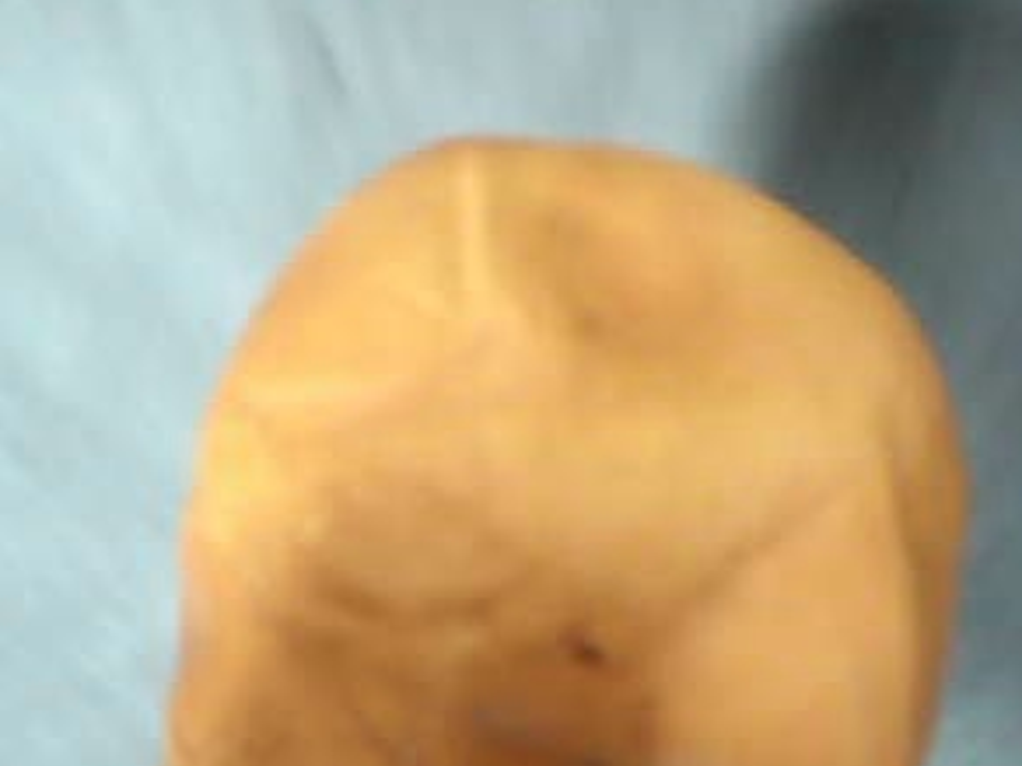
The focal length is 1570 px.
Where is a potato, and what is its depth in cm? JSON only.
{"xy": [561, 711], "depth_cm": 8.0}
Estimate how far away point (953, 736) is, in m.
0.170
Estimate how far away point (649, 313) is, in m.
0.086
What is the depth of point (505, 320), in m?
0.084
